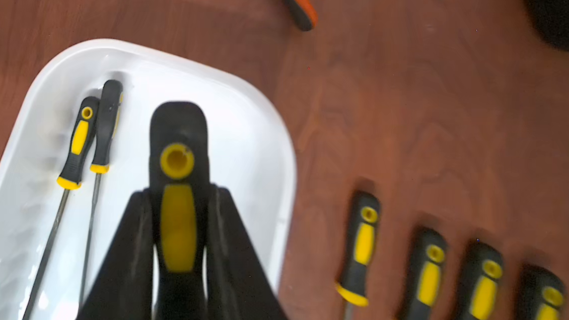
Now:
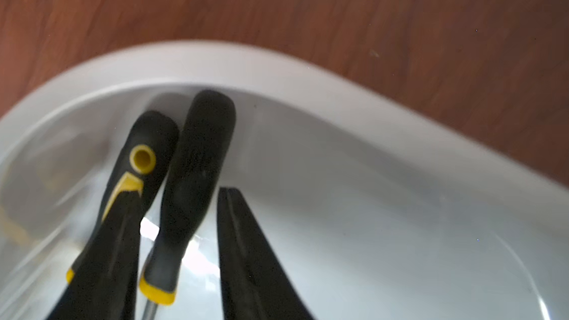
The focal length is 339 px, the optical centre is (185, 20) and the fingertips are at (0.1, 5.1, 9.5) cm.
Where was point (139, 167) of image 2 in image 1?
[86, 116]
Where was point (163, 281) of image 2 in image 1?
[101, 161]
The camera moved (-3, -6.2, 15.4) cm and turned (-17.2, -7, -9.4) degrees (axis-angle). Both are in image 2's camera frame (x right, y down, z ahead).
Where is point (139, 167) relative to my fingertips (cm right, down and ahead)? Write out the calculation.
Match in image 1: (86, 116)
Lens distortion: small
With the camera's turn undone = (86, 116) rotated by (17.2, 7, 9.4) degrees = (127, -2)
Disparity in y = -2 - 167 = -169 px
Pixels from centre = -2 - 20 = -22 px
Depth = (focal length * move down - pixels from centre * move ahead) / disparity = (339 * (-6.2) - (-22) * 15.4) / (-169) = (-2101.8 - (-338.8)) / (-169) = -1763 / (-169) = 10.4 cm
Right of the camera: about -1.4 cm
Down from the camera: about 4.2 cm
From the fingertips = (right, down, depth) - fingertips = (-1.4, 4.2, 10.4) - (0.1, 5.1, 9.5) = (-1.5, -0.9, 0.9) cm
Is that point where the fingertips would close? maybe
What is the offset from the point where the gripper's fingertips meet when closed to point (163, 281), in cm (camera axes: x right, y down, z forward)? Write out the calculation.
Match in image 1: (101, 161)
Lens distortion: small
With the camera's turn undone = (101, 161) rotated by (17.2, 7, 9.4) degrees = (136, 40)
Disparity in y = 40 - 281 = -241 px
Pixels from centre = 40 - 20 = 20 px
Depth = (focal length * move down - pixels from centre * move ahead) / disparity = (339 * (-6.2) - 20 * 15.4) / (-241) = (-2101.8 - 308) / (-241) = -2409.8 / (-241) = 10.0 cm
Right of the camera: about -0.6 cm
Down from the camera: about 7.2 cm
From the fingertips = (right, down, depth) - fingertips = (-0.6, 7.2, 10.0) - (0.1, 5.1, 9.5) = (-0.7, 2.1, 0.5) cm
Is that point where the fingertips would close? no
